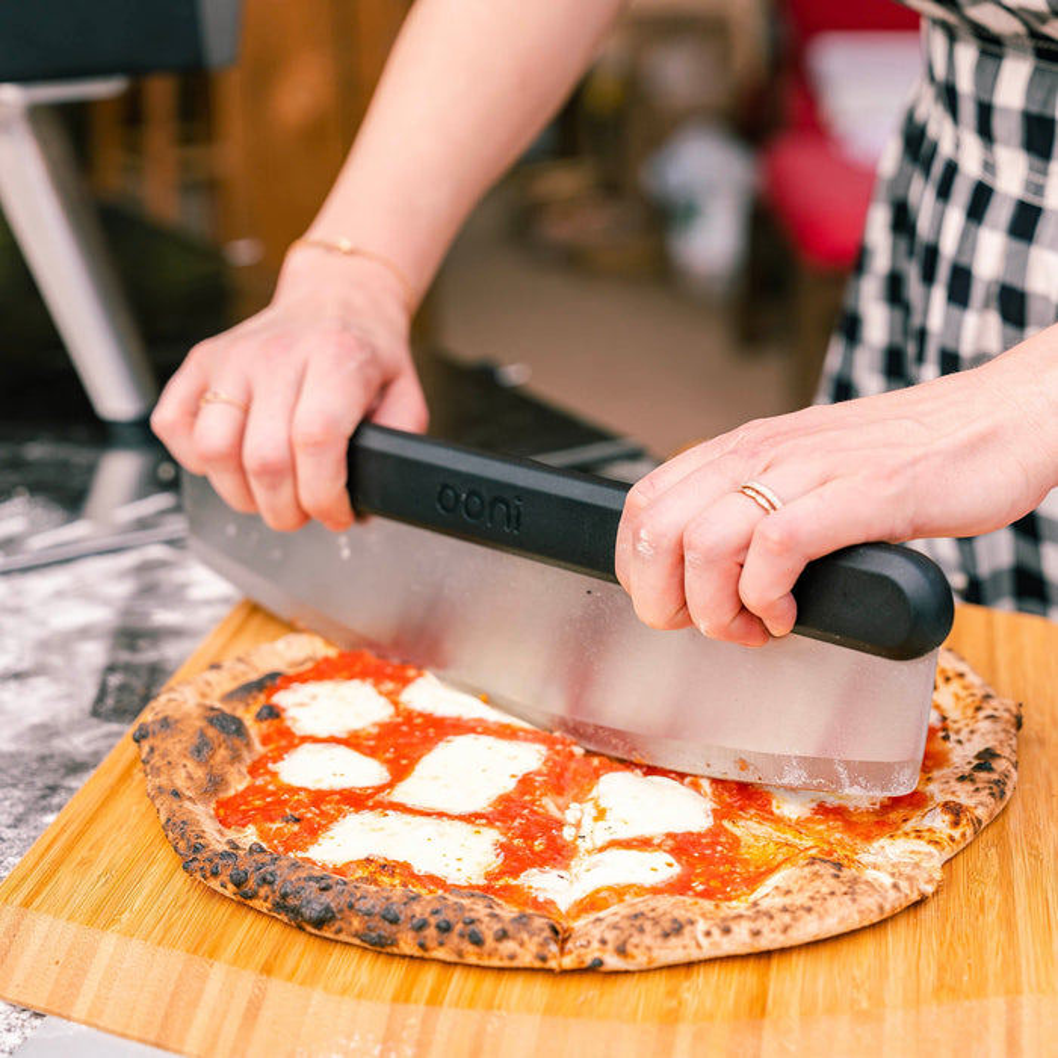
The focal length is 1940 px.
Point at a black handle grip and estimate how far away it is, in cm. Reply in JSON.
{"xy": [590, 519], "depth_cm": 69.5}
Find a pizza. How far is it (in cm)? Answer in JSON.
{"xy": [532, 821], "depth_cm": 71.4}
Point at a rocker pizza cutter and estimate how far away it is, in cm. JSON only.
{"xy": [584, 635], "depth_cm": 74.7}
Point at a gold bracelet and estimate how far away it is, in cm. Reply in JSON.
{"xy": [358, 253], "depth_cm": 84.5}
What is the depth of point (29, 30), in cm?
93.7
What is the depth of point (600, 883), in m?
0.688
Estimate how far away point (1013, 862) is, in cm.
69.6
